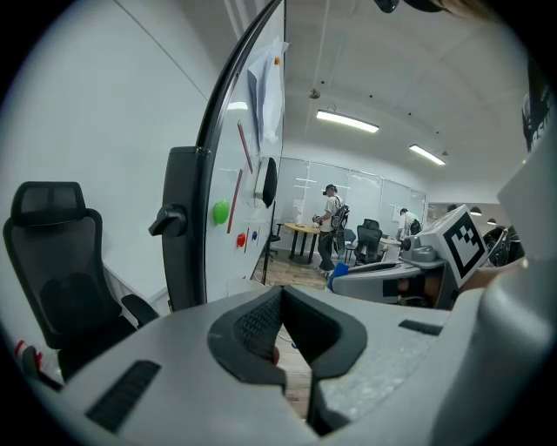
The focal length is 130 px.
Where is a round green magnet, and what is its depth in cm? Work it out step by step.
Position in the image: (221, 211)
Edges: (221, 200), (221, 223)
Size in the image = 223 - 200 = 23 px
Actual size: about 2.6 cm
Distance = focal length * actual size / size in the image = 130 * 2.6 / 23 = 14.7 cm
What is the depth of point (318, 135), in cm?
306.8
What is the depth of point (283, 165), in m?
3.231
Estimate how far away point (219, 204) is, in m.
0.139
